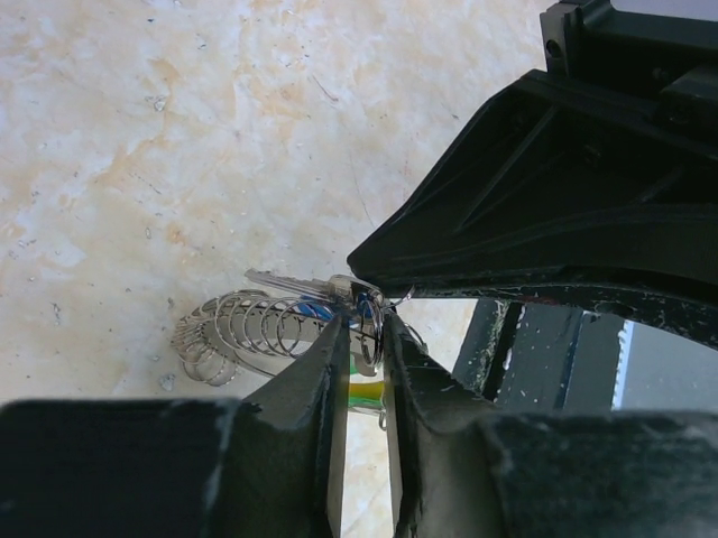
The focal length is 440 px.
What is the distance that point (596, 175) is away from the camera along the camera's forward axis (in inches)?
4.72

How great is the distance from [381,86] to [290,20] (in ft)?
0.286

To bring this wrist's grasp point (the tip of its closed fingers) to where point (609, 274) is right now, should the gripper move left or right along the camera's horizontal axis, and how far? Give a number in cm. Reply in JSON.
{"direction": "right", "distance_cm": 6.3}

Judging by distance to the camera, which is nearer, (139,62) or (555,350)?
(139,62)

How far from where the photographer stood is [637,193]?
4.30 inches

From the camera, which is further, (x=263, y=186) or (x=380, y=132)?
(x=380, y=132)

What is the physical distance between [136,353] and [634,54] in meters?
0.247

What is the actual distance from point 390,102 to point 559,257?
0.285 m

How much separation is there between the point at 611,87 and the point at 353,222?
0.206m

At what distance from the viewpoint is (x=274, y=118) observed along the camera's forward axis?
309 mm

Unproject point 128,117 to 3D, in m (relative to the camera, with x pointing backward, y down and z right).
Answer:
(-0.263, -0.092, -0.143)

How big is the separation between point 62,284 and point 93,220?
0.126ft

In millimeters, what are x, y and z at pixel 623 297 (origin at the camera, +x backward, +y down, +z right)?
(-115, 7, 68)

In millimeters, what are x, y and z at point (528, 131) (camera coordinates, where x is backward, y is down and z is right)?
(-140, -44, 53)

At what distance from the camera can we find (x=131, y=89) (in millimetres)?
268

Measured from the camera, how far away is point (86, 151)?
0.247 meters

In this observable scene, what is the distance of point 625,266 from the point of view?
0.106m

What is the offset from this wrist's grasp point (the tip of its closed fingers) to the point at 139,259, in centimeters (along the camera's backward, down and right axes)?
(-9.5, -2.5, -12.7)

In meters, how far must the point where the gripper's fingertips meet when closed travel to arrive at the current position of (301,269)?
0.145

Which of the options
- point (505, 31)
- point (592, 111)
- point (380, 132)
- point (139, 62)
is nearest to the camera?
point (592, 111)

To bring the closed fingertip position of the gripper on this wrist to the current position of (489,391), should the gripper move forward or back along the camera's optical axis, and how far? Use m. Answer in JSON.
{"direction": "back", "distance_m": 0.066}

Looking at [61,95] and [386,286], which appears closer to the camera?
[386,286]

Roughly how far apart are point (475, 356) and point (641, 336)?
0.191 metres

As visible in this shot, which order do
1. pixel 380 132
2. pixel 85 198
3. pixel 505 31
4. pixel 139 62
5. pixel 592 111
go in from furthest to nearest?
pixel 505 31
pixel 380 132
pixel 139 62
pixel 85 198
pixel 592 111

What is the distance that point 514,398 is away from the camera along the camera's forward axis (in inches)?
13.18

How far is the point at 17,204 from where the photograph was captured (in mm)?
225

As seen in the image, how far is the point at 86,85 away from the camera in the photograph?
0.843ft
